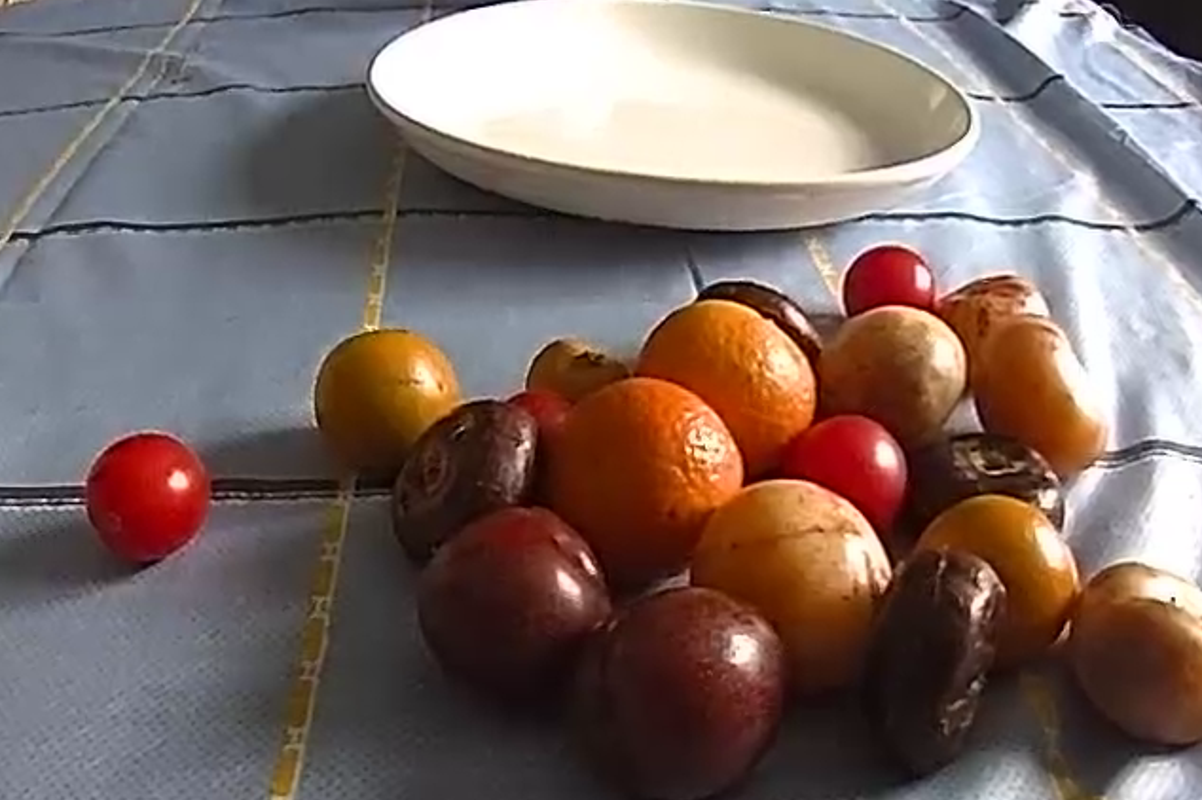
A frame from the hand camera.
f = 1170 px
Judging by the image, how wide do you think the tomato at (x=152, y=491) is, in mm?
30 mm
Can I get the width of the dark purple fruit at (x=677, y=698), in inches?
1.6 in
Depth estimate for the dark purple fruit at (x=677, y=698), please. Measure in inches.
8.0 in
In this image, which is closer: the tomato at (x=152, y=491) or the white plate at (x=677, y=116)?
the tomato
